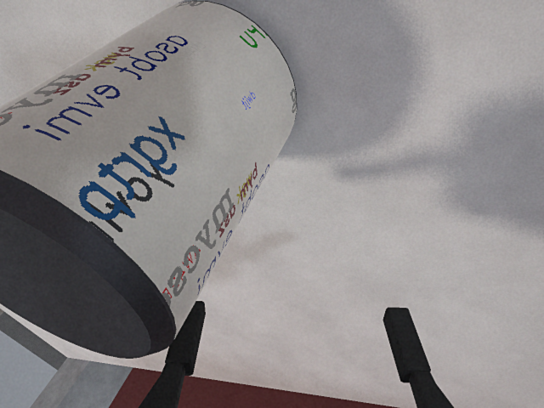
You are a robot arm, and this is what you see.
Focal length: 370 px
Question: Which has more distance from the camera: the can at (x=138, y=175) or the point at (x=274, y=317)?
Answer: point at (x=274, y=317)

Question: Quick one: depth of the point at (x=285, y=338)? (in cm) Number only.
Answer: 31.1

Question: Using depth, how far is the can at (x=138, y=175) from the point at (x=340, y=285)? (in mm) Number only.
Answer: 179

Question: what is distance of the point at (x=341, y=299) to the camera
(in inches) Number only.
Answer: 9.7

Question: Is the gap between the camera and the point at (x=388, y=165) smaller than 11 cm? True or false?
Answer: false

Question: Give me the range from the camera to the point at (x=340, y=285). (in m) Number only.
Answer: 0.236

